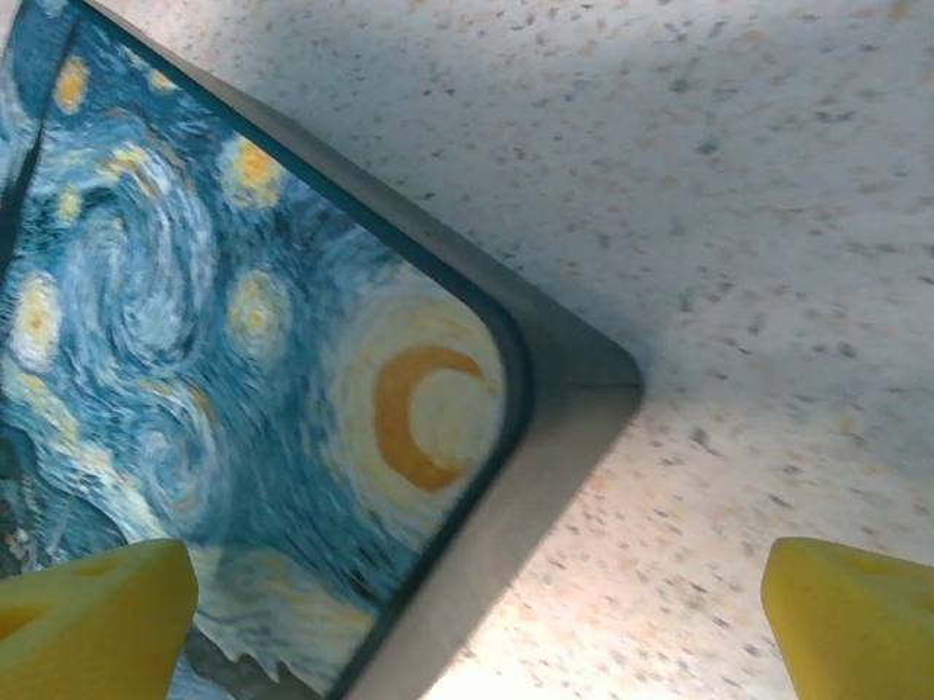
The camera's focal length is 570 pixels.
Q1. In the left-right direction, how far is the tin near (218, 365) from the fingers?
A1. left: 1.8 inches

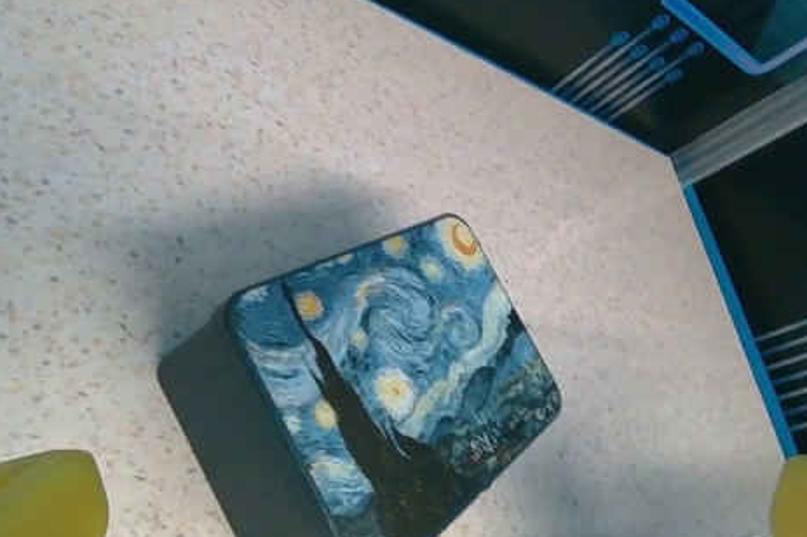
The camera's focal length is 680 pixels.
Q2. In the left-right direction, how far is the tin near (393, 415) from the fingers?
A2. left: 0.8 inches

